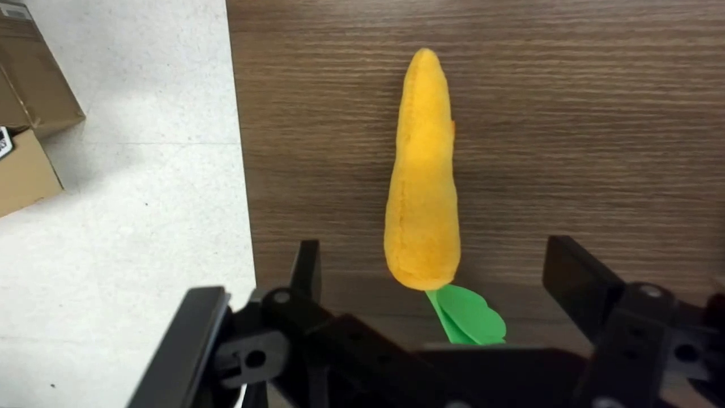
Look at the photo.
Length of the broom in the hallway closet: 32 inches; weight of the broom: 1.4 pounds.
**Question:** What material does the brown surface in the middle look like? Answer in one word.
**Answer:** Wood

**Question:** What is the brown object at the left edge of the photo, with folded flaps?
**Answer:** A cardboard box

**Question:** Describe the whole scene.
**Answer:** A yellow-orange plush carrot with a green top lies on a dark brown wood-grain surface. Black gripper parts show along the bottom of the view. To the left is a pale speckled floor with part of a cardboard box on it.

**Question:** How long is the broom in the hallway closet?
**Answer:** 32 inches

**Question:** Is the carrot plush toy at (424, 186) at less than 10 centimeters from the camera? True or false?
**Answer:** False.

